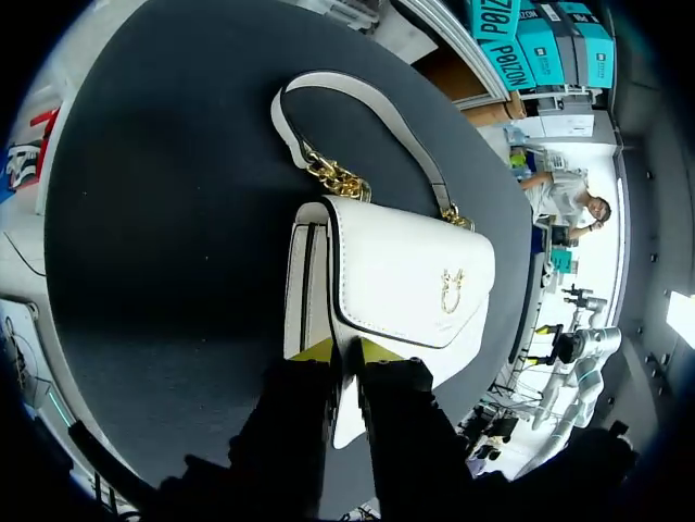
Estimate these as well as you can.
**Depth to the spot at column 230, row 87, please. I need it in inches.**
Approximately 3.7 inches.

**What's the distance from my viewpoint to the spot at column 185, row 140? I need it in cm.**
Its depth is about 8.7 centimeters.

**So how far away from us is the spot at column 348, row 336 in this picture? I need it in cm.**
Its depth is about 10.3 centimeters.

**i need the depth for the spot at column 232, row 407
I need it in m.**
0.115 meters or so.

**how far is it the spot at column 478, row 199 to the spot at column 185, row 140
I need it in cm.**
~35.5 centimeters

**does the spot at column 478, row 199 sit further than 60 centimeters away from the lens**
no

